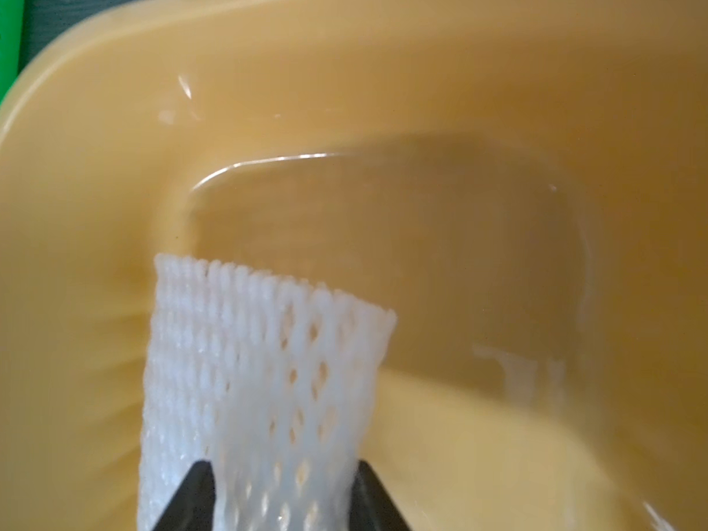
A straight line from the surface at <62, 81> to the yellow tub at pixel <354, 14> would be 0.06 m long.
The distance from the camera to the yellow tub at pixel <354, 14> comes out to 0.07 m.
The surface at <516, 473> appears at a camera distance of 0.12 m.
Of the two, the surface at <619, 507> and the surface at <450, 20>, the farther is the surface at <619, 507>.
